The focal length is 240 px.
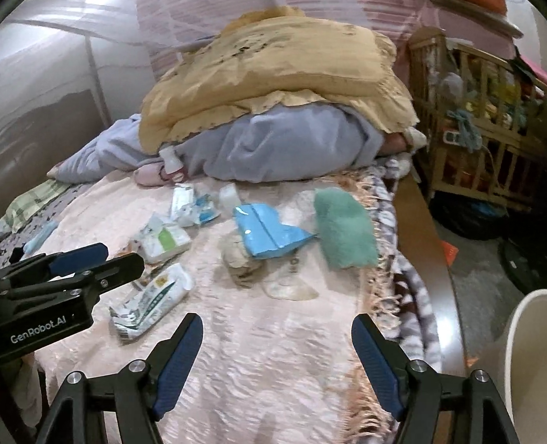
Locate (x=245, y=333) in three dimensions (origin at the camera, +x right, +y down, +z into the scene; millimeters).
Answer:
(-26, 103, 205)

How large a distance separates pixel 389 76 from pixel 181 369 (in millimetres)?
492

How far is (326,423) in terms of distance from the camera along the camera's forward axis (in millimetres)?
128

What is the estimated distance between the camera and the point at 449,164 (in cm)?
74.5

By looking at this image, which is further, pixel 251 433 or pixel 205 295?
pixel 205 295

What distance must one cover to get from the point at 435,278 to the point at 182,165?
0.574 meters

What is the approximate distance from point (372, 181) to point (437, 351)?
271 millimetres

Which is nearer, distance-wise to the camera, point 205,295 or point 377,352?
point 377,352

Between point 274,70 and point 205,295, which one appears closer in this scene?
point 205,295

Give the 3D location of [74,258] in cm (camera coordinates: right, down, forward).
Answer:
(-16.9, 2.3, 14.9)

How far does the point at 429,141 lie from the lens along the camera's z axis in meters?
0.812

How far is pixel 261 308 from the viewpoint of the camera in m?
0.235

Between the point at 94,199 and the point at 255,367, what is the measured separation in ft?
2.647

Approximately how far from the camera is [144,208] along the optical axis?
0.519 metres

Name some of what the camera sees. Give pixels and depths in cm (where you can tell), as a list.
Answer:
- bed (271, 367): 17.1 cm
- bin (543, 379)

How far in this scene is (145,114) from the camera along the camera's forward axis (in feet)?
1.765

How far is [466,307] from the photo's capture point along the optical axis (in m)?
0.595

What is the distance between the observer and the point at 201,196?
1.600 ft
